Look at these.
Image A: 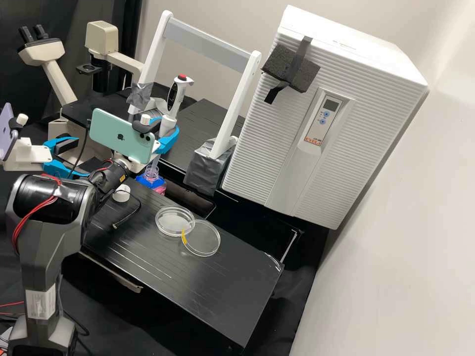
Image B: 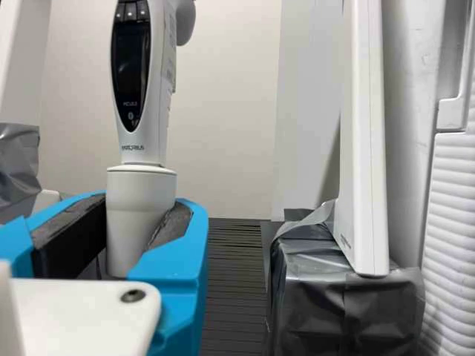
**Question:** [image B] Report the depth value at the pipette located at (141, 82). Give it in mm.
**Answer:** 116 millimeters

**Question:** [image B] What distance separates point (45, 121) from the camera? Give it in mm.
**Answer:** 890 millimeters

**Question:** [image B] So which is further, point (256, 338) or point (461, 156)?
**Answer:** point (256, 338)

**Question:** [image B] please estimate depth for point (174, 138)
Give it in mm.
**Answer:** 853 millimeters

